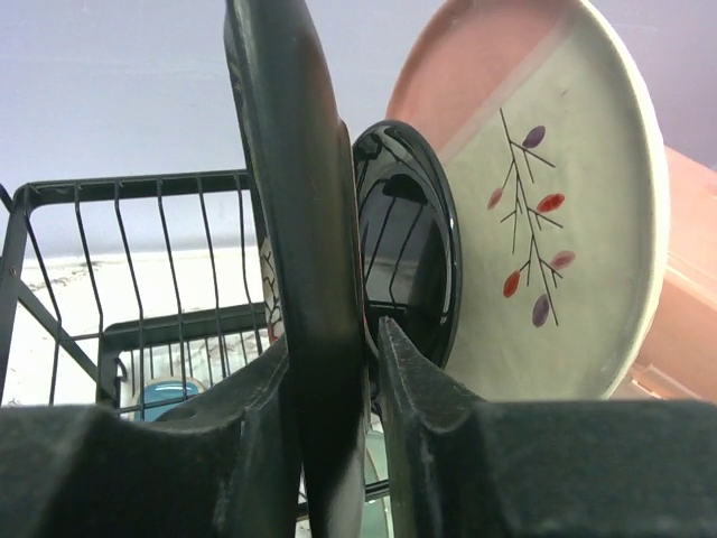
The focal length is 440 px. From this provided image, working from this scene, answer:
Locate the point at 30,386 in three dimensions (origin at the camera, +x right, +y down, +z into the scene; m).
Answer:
(-0.320, 0.111, 0.420)

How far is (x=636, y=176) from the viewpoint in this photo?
0.13 m

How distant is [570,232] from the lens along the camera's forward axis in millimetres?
151

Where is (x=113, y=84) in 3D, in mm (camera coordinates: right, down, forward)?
(-205, -155, 360)

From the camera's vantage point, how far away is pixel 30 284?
1.575 feet

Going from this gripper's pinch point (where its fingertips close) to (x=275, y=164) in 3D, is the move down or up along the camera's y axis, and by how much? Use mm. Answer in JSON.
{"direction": "up", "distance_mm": 39}

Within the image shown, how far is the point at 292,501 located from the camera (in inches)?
4.31

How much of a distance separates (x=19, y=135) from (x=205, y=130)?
155 millimetres

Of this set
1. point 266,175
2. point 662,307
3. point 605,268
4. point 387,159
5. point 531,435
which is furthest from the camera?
point 662,307

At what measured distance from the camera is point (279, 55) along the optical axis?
0.244 feet

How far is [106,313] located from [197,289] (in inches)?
3.81

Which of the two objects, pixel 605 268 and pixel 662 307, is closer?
pixel 605 268

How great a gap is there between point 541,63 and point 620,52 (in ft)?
0.10

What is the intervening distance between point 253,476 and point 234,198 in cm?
45.5

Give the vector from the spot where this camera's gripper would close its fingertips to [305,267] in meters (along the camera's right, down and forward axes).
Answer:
(-0.005, -0.020, -0.062)

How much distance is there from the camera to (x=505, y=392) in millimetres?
178

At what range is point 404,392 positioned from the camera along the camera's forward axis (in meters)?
0.09

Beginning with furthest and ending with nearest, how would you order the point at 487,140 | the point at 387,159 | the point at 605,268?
the point at 387,159 > the point at 487,140 > the point at 605,268

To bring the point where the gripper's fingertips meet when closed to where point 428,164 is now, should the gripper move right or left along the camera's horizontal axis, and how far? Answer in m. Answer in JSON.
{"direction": "right", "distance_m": 0.034}

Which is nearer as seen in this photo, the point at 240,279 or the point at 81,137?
the point at 81,137

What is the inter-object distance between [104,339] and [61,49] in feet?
0.78

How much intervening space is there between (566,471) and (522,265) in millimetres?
150

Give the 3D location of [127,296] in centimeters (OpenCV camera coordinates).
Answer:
(-26.3, 2.8, 49.0)

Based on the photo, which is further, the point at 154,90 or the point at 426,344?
the point at 154,90

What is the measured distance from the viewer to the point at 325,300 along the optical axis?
9.1cm

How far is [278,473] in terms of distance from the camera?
3.66 inches

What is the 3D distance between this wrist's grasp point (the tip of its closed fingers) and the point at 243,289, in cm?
39.4
